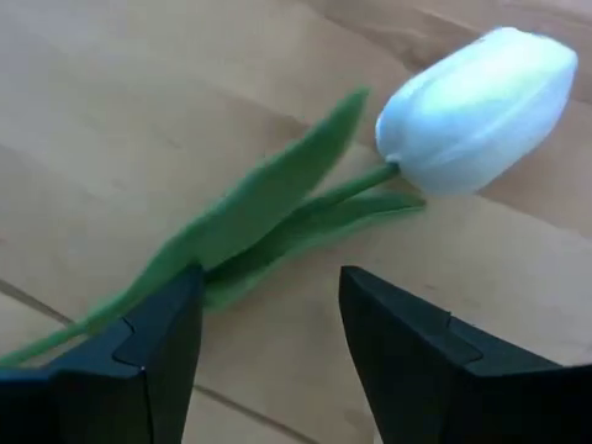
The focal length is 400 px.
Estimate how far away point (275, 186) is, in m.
0.11
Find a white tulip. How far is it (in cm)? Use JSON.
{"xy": [471, 115], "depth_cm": 8.8}
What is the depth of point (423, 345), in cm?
6.8
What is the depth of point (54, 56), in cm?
13.2
